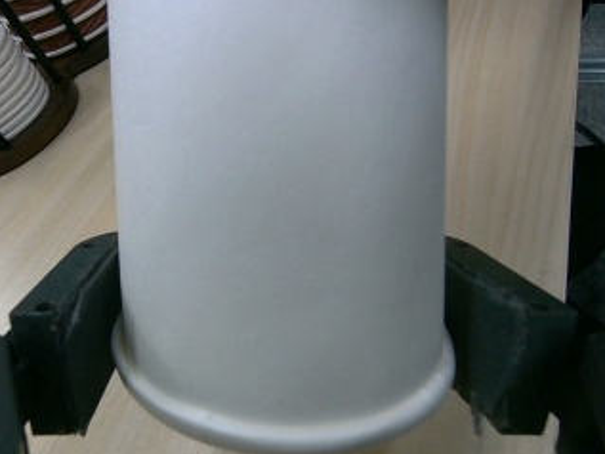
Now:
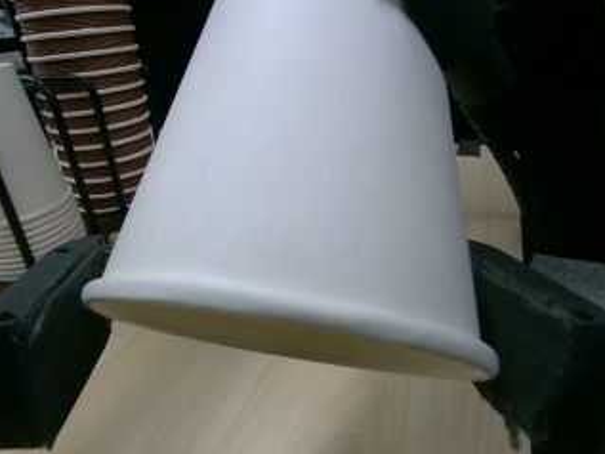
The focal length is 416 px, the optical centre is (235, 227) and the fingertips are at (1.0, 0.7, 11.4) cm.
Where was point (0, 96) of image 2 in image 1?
out of view
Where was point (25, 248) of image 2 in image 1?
out of view
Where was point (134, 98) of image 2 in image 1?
out of view
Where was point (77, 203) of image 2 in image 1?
[20, 47]
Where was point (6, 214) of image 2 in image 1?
out of view
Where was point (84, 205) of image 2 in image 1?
[31, 49]
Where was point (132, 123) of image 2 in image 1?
out of view
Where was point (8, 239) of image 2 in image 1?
out of view
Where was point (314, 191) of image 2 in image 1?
out of view
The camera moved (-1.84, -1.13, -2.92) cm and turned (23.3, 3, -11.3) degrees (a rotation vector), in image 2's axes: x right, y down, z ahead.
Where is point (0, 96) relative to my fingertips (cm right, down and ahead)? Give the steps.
In image 1: out of view, so can't triangulate
Estimated depth ≈ 24.1 cm
Right of the camera = (x − centre x) × depth / focal length = (0 − 235) × 24.1 / 416 = -13.6 cm
Down from the camera = (y − centre y) × depth / focal length = (96 − 227) × 24.1 / 416 = -7.6 cm
From the fingertips = (right, down, depth) − fingertips = (-13.6, -7.6, 24.1) − (1.0, 0.7, 11.4) = (-14.6, -8.3, 12.7) cm
If I closed now, would that point be between the fingertips? no
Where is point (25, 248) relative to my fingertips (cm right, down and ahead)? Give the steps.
In image 1: out of view, so can't triangulate
Estimated depth ≈ 26.6 cm
Right of the camera = (x − centre x) × depth / focal length = (25 − 235) × 26.6 / 416 = -13.4 cm
Down from the camera = (y − centre y) × depth / focal length = (248 − 227) × 26.6 / 416 = 1.3 cm
From the fingertips = (right, down, depth) − fingertips = (-13.4, 1.3, 26.6) − (1.0, 0.7, 11.4) = (-14.4, 0.6, 15.2) cm
If I closed now, would that point be between the fingertips? no
